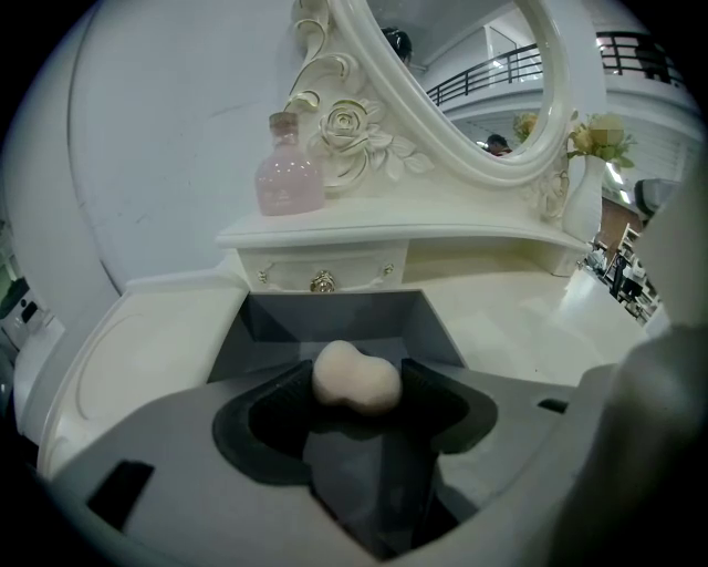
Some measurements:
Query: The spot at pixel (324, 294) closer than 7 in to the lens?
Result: yes
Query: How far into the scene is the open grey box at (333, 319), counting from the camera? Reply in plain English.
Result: Looks like 4.8 in.
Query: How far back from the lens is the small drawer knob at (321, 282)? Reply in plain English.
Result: 5.6 in or so.
